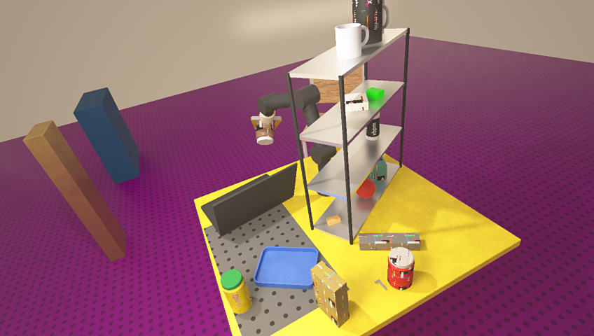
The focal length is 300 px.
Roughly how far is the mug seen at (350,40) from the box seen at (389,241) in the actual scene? Straight line: 0.614m.
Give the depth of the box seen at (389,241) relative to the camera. Maybe 0.962m.
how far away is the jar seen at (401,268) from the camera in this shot About 0.807m.
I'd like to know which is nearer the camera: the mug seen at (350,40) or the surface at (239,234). The closer one is the mug seen at (350,40).
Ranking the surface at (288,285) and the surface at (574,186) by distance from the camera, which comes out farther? Looks like the surface at (574,186).
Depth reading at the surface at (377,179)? I'd estimate 1.265m.
